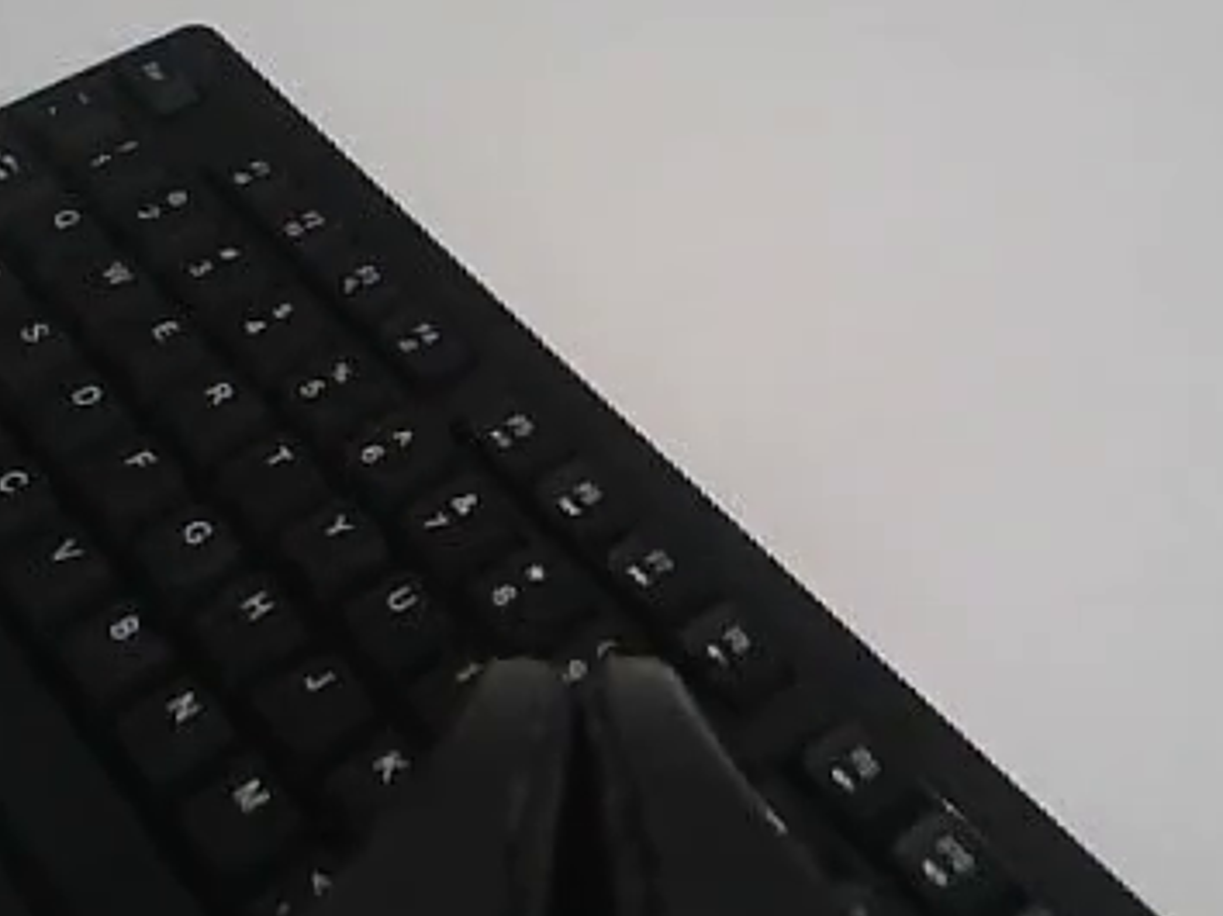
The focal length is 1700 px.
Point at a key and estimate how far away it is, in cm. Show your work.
Position in the image: (312, 710)
Opposite edges: (272, 738), (366, 694)
Size in the image = sqrt((366 - 272)**2 + (738 - 694)**2) = 104 px
Actual size ~ 1.6 cm
Distance from the camera = focal length * actual size / size in the image = 1700 * 1.6 / 104 = 26.2 cm
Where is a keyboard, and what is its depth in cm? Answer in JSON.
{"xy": [105, 492], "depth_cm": 29.0}
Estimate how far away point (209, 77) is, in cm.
36.3
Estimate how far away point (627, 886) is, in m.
0.085
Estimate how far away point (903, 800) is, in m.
0.257
